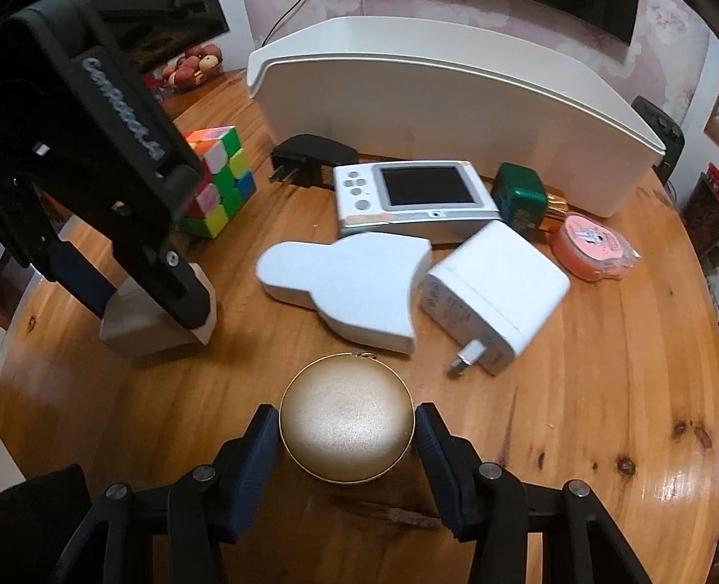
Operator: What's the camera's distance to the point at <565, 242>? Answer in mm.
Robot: Around 160 mm.
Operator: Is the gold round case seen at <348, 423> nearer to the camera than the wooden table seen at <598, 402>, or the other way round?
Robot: Pretty sure it's the gold round case.
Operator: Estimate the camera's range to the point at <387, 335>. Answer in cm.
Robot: Estimated at 12.5 cm.
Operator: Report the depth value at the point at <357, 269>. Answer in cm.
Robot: I'd estimate 14.1 cm.
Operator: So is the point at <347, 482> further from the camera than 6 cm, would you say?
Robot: yes
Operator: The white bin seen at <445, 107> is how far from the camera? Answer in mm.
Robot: Its depth is about 167 mm.
